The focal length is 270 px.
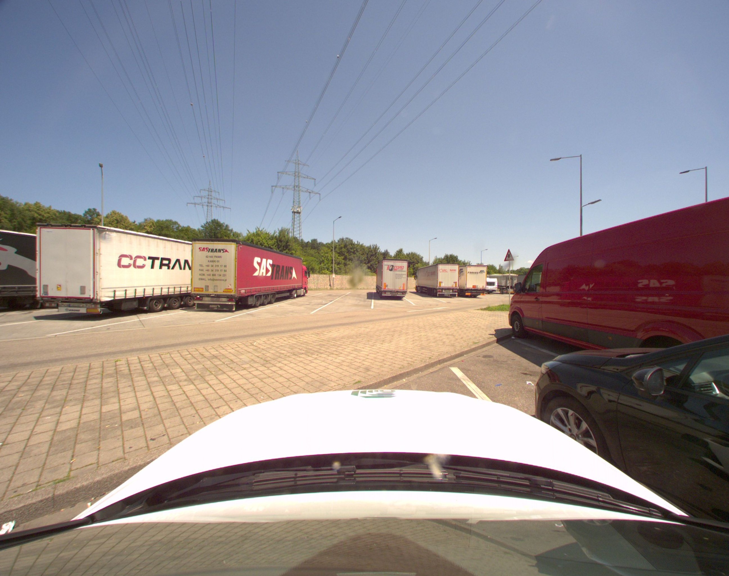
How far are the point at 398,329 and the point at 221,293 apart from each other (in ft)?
37.0

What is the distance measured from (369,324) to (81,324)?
11.8 metres

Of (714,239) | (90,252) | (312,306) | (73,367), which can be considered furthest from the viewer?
(312,306)

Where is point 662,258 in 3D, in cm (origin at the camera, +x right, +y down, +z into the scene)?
(404, -37, 376)

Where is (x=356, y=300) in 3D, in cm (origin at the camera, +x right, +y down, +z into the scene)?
(-124, 130, 2589)

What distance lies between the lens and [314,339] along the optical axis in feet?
23.5

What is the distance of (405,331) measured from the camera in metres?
8.32

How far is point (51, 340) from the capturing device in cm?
801

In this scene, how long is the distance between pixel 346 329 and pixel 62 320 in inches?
508

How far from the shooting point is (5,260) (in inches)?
524

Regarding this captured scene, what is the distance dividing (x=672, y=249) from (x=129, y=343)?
36.8 feet

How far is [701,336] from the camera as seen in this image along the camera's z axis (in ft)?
4.79

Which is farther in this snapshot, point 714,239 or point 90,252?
point 90,252

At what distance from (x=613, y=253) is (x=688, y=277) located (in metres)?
1.29

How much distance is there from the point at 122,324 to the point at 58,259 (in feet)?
13.5

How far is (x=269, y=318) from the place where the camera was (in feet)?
42.9

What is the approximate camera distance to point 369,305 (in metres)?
20.9

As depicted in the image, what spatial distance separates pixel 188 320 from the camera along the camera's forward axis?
12.4 meters

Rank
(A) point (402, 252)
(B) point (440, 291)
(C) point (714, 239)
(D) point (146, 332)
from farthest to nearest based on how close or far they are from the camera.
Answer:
(A) point (402, 252)
(B) point (440, 291)
(D) point (146, 332)
(C) point (714, 239)

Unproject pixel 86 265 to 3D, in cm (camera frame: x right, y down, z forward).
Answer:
(-1185, -86, 1142)

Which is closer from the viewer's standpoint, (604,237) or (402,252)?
(604,237)

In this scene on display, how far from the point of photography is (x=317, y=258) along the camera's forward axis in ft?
175

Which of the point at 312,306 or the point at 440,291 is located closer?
the point at 312,306
